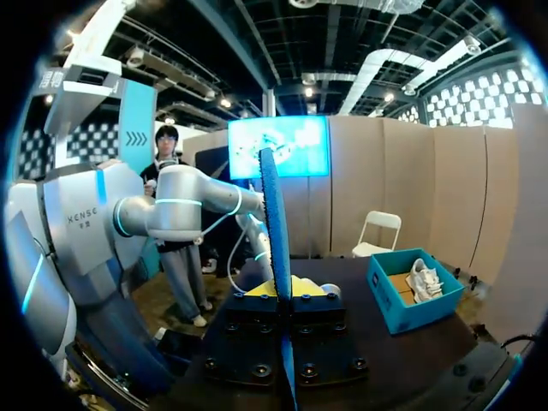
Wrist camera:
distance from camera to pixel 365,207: 2019 mm
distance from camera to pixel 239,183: 2016 mm
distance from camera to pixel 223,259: 2327 mm
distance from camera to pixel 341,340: 61 mm
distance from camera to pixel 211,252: 2378 mm
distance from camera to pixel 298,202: 2147 mm
